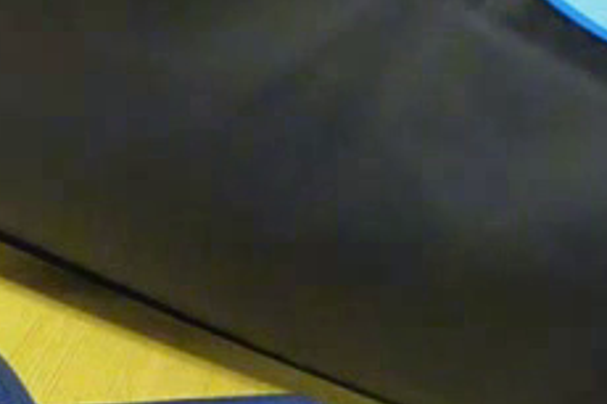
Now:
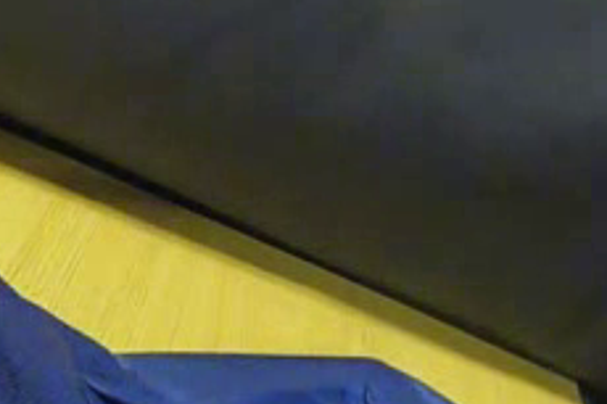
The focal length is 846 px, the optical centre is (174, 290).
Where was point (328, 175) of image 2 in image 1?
[305, 281]
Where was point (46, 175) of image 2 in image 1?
[34, 286]
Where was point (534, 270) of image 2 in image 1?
[514, 368]
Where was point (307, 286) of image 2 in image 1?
[289, 388]
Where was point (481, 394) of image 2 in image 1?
out of view
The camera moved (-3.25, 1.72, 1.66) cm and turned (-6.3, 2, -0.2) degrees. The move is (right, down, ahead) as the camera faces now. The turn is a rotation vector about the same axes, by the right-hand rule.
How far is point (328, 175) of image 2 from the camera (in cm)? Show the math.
In image 1: (305, 281)
Lens distortion: too large to triangulate
Depth by eye ≈ 53.8 cm
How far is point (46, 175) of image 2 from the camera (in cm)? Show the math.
In image 1: (34, 286)
Lens distortion: too large to triangulate
Depth by eye ≈ 57.4 cm
